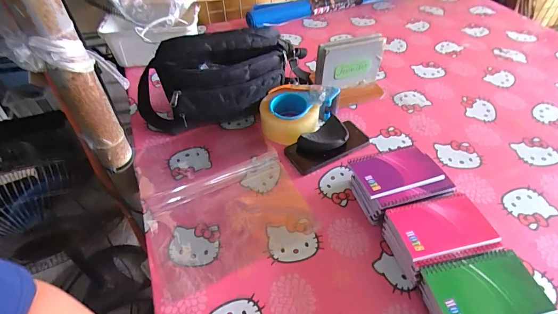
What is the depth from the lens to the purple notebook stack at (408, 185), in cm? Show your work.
Edges: (355, 198), (436, 163)
True size across the view ≈ 15.0 cm
Size in the image = sqrt((436 - 355)^2 + (198 - 163)^2) = 88 px
Focal length ≈ 320 px
Depth = focal length * true size / size in the image = 320 * 15.0 / 88 = 54.5 cm
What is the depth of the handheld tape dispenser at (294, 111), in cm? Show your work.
Edges: (259, 112), (331, 112)
True size across the view ≈ 14.9 cm
Size in the image = 331 - 259 = 72 px
Depth = focal length * true size / size in the image = 320 * 14.9 / 72 = 66.2 cm
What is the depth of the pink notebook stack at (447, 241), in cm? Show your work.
Edges: (391, 251), (482, 214)
True size across the view ≈ 14.6 cm
Size in the image = sqrt((482 - 391)^2 + (251 - 214)^2) = 98 px
Depth = focal length * true size / size in the image = 320 * 14.6 / 98 = 47.7 cm
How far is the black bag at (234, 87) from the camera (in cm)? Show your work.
Edges: (137, 93), (306, 53)
True size across the view ≈ 35.5 cm
Size in the image = sqrt((306 - 137)^2 + (93 - 53)^2) = 174 px
Depth = focal length * true size / size in the image = 320 * 35.5 / 174 = 65.3 cm
